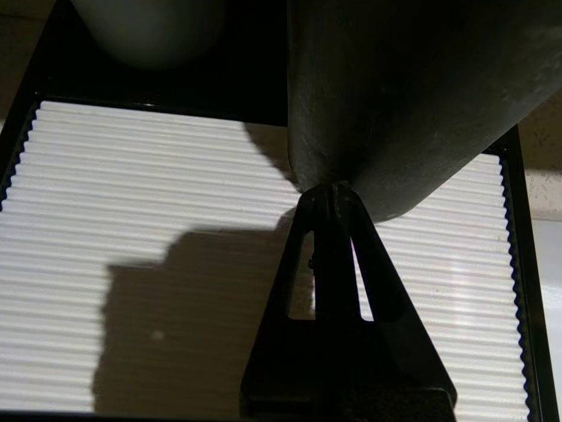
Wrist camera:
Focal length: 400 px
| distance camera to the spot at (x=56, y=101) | 16.9 centimeters |
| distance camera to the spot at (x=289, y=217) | 15.3 centimeters |
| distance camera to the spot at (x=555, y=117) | 25.9 centimeters |
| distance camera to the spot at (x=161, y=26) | 15.9 centimeters |
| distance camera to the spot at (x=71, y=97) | 16.8 centimeters |
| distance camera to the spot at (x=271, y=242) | 14.9 centimeters |
